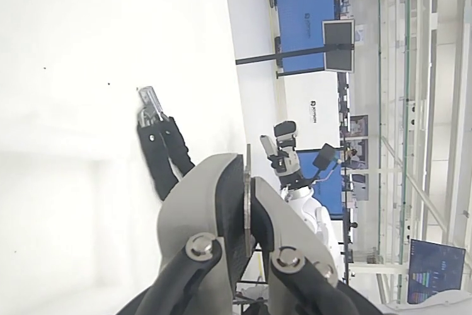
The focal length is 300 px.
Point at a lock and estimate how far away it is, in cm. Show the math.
Location: (158, 147)
Opposite edges: (141, 148), (182, 134)
Apparent span = sqrt((182 - 141)**2 + (148 - 134)**2) = 43 px
Actual span ~ 6.1 cm
Depth = focal length * actual span / apparent span = 300 * 6.1 / 43 = 42.6 cm
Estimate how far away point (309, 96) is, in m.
4.268
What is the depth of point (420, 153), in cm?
482.8
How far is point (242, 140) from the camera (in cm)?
79.0
